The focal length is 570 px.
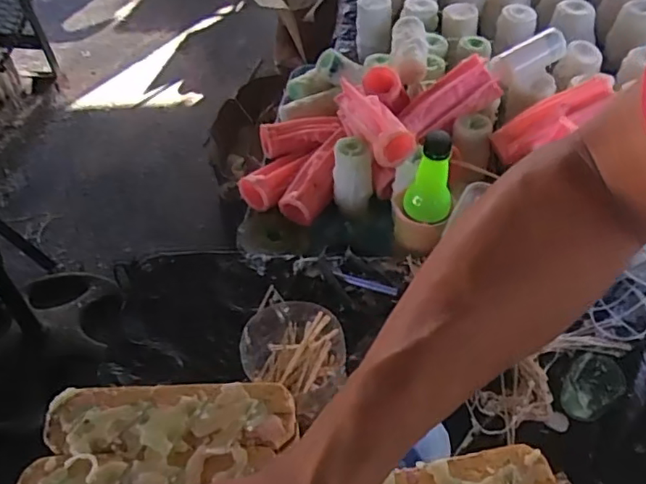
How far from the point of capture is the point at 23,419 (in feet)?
4.861

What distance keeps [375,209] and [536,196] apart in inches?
19.97

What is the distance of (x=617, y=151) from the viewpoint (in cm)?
31.0

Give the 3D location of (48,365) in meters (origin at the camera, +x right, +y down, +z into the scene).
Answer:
(-0.722, 0.325, 1.537)

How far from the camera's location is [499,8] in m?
1.028

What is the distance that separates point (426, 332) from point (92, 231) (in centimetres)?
187.1

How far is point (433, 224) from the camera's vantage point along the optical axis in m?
0.685

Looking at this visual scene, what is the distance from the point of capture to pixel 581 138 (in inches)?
12.74

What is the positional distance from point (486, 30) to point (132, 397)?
36.14 inches

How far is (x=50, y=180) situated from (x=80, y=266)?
0.555 m

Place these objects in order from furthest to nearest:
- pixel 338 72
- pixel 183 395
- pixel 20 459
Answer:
1. pixel 20 459
2. pixel 338 72
3. pixel 183 395

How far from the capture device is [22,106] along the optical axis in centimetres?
244.8

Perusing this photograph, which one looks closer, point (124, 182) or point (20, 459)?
point (20, 459)

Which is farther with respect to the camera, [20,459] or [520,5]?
[20,459]

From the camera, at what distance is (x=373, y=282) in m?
0.688

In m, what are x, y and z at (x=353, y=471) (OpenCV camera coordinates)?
(0.014, 0.108, 0.269)

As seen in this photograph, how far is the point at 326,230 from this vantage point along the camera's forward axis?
0.815m

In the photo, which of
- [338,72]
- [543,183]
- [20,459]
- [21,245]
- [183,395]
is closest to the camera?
[543,183]

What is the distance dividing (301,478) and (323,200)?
1.859 feet

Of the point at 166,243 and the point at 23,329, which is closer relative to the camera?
the point at 23,329

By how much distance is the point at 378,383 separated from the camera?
286mm

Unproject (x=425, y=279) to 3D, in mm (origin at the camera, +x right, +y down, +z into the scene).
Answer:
(59, 22, 328)

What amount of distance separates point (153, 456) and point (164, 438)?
0.013m
